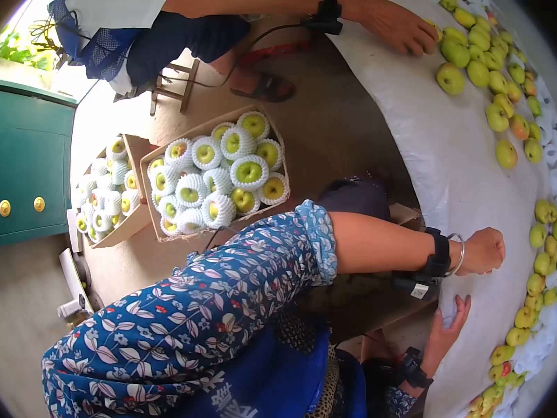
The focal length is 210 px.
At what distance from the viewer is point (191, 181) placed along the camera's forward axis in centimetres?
49.5

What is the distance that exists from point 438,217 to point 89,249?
62.90 inches

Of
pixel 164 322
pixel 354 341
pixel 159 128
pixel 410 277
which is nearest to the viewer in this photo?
pixel 164 322

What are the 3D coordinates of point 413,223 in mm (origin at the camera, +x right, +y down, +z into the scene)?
(321, 31, 435)

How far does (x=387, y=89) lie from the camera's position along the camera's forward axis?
28.5cm

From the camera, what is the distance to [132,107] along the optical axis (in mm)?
733

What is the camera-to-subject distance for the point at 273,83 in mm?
678

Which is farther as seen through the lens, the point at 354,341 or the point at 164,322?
the point at 354,341

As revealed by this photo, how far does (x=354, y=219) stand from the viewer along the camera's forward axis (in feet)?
0.73

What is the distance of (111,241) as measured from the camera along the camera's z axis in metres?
0.70

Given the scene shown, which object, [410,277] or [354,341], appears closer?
[410,277]

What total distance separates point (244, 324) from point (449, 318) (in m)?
0.42

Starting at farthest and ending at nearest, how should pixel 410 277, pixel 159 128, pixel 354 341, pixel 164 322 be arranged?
pixel 159 128 → pixel 354 341 → pixel 410 277 → pixel 164 322

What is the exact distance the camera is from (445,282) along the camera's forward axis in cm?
28.1

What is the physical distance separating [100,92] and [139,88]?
632 mm

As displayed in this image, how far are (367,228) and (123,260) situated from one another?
117.6cm

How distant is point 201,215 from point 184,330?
43.2cm

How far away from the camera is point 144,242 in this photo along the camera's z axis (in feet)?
2.75

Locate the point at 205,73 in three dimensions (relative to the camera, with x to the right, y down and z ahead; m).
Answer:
(-0.311, -0.596, 0.759)

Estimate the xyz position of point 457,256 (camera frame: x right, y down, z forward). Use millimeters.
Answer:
(211, 52, 180)

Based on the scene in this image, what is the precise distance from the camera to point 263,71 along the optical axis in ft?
2.23

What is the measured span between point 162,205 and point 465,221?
0.70 meters
